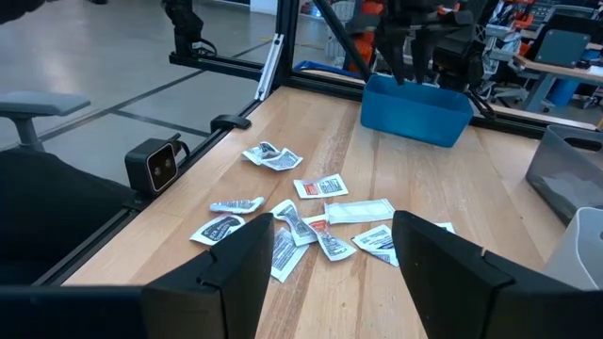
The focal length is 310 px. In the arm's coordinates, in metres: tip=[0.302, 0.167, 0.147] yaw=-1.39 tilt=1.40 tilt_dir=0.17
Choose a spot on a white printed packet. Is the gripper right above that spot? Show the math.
White printed packet: at (369, 211)
Going straight down, the gripper lands: below the image
Offset right in the image ≈ 0.078 m
Offset up in the image ≈ 0.198 m
Image right, in the arm's axes = (cos(yaw), sin(yaw)) = (cos(-1.39), sin(-1.39)) = (0.180, -0.984)
Image up, in the arm's axes = (-sin(yaw), cos(yaw)) = (0.984, 0.180)
Move = offset right * image right + offset up * image up = 0.078 * (0.180, -0.984) + 0.198 * (0.984, 0.180) = (0.209, -0.041) m
Target = tip + move = (0.302, 0.167) + (0.209, -0.041) = (0.511, 0.126) m
Distance to move = sqrt(0.209^2 + (-0.041)^2) = 0.213 m
Lined up (within 0.02 m)? 0.213 >= 0.02, so no
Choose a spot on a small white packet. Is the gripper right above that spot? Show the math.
Small white packet: at (327, 187)
Going straight down, the gripper lands: below the image
Offset right in the image ≈ 0.029 m
Offset up in the image ≈ 0.234 m
Image right, in the arm's axes = (cos(yaw), sin(yaw)) = (cos(-1.39), sin(-1.39)) = (0.180, -0.984)
Image up, in the arm's axes = (-sin(yaw), cos(yaw)) = (0.984, 0.180)
Move = offset right * image right + offset up * image up = 0.029 * (0.180, -0.984) + 0.234 * (0.984, 0.180) = (0.235, 0.014) m
Target = tip + move = (0.302, 0.167) + (0.235, 0.014) = (0.537, 0.181) m
Distance to move = sqrt(0.235^2 + 0.014^2) = 0.235 m
Lined up (within 0.02 m)? 0.235 >= 0.02, so no
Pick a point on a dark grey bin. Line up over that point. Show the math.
Dark grey bin: at (563, 175)
Going straight down, the gripper lands: below the image
Offset right in the image ≈ 0.335 m
Offset up in the image ≈ 0.251 m
Image right, in the arm's axes = (cos(yaw), sin(yaw)) = (cos(-1.39), sin(-1.39)) = (0.180, -0.984)
Image up, in the arm's axes = (-sin(yaw), cos(yaw)) = (0.984, 0.180)
Move = offset right * image right + offset up * image up = 0.335 * (0.180, -0.984) + 0.251 * (0.984, 0.180) = (0.307, -0.284) m
Target = tip + move = (0.302, 0.167) + (0.307, -0.284) = (0.609, -0.117) m
Distance to move = sqrt(0.307^2 + (-0.284)^2) = 0.418 m
Lined up before moving (within 0.02 m)? 0.418 >= 0.02, so no
